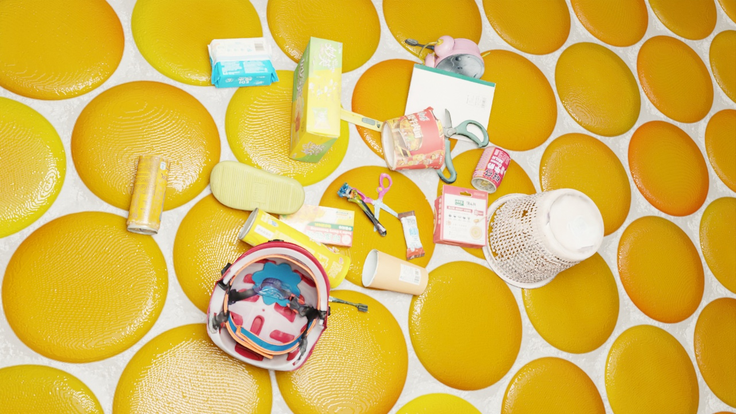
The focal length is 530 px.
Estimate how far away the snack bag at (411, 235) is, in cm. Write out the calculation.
Edges: (406, 212), (416, 257)
Real size across the line of sight ≈ 10.2 cm
Size in the image = √((416 − 406)² + (257 − 212)²) = 46 px
Distance from the camera = focal length × real size ÷ size in the image = 530 × 10.2 ÷ 46 = 117.5 cm
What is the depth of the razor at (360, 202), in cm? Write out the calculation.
Edges: (339, 187), (386, 232)
Real size across the line of sight ≈ 13.7 cm
Size in the image = √((386 − 339)² + (232 − 187)²) = 65 px
Distance from the camera = focal length × real size ÷ size in the image = 530 × 13.7 ÷ 65 = 111.7 cm
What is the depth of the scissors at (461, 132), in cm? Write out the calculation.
Edges: (448, 110), (440, 178)
Real size across the line of sight ≈ 15.6 cm
Size in the image = √((448 − 440)² + (178 − 110)²) = 68 px
Distance from the camera = focal length × real size ÷ size in the image = 530 × 15.6 ÷ 68 = 121.6 cm
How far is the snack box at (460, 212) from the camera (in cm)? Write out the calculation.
Edges: (461, 187), (461, 246)
Real size across the line of sight ≈ 13.3 cm
Size in the image = 246 − 187 = 59 px
Distance from the camera = focal length × real size ÷ size in the image = 530 × 13.3 ÷ 59 = 119.5 cm
